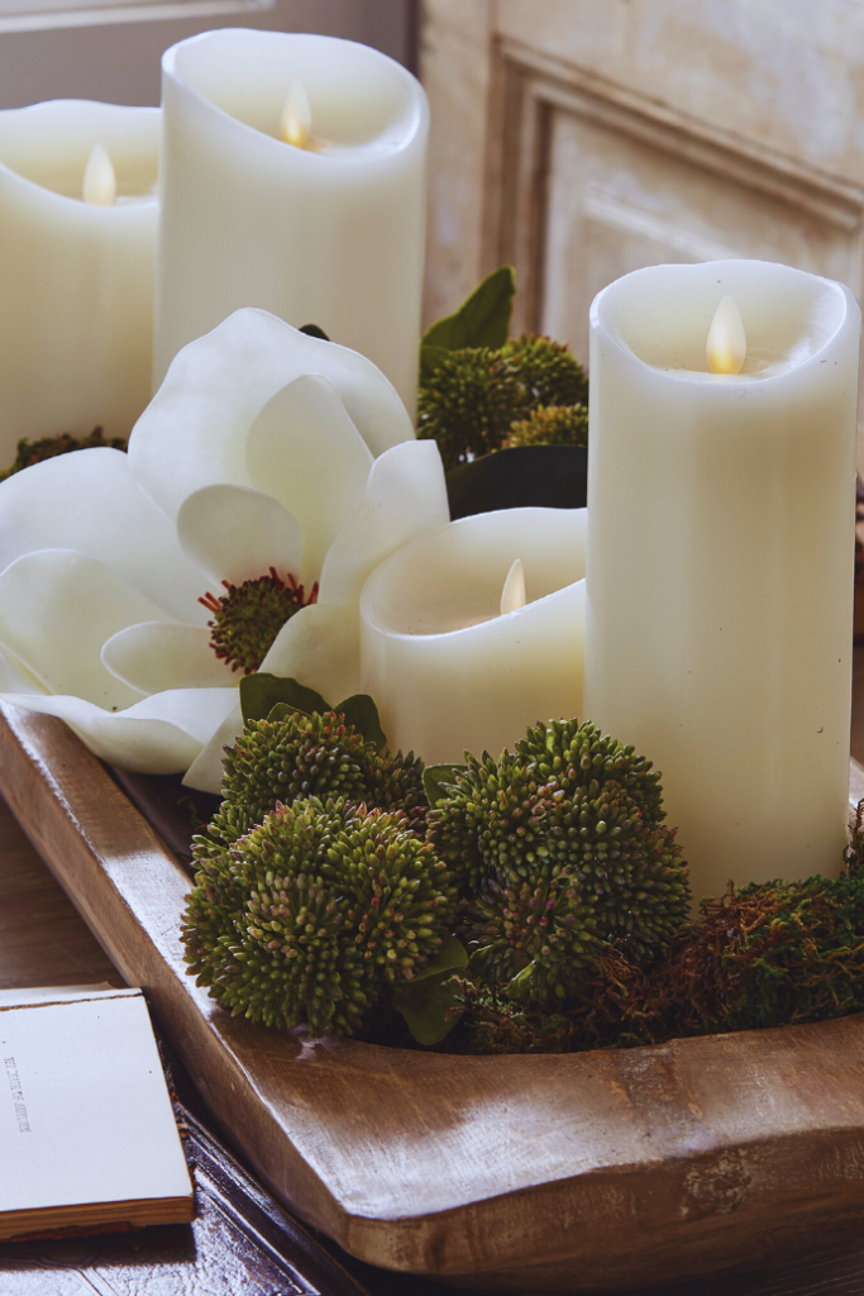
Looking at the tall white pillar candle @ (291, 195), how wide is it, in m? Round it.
0.11
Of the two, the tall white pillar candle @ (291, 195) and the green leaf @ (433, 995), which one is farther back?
tall white pillar candle
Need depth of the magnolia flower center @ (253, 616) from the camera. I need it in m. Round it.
0.79
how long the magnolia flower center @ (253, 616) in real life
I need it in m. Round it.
0.04
